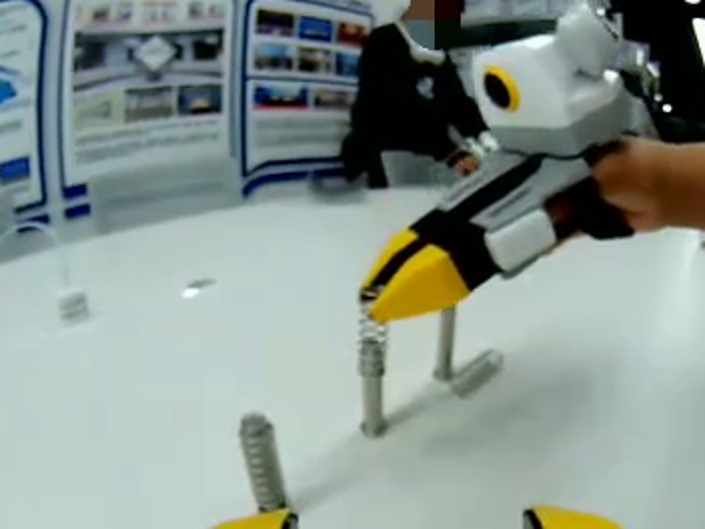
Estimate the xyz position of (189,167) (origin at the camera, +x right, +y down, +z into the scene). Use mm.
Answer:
(-443, -268, 1073)

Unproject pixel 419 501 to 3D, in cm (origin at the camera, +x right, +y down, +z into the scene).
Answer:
(3.1, 11.7, 18.5)

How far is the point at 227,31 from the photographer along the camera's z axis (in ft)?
6.649

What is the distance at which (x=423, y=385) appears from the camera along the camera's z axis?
0.290 metres

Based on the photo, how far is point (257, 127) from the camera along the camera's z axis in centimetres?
231.5

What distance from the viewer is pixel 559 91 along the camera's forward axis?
0.580ft

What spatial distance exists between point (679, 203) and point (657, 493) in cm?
17.1

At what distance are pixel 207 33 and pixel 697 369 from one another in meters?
2.416

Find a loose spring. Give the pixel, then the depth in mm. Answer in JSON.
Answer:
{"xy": [473, 371], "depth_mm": 287}

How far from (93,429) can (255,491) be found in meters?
0.148

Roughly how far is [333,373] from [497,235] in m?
0.174

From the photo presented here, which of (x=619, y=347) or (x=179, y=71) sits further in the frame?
(x=179, y=71)

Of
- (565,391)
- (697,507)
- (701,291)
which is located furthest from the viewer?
(701,291)

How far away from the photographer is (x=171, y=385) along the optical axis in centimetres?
29.3

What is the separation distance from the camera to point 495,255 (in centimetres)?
19.1

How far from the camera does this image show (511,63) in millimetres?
187

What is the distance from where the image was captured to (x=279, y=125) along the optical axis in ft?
7.866

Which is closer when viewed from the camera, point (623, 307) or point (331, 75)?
point (623, 307)
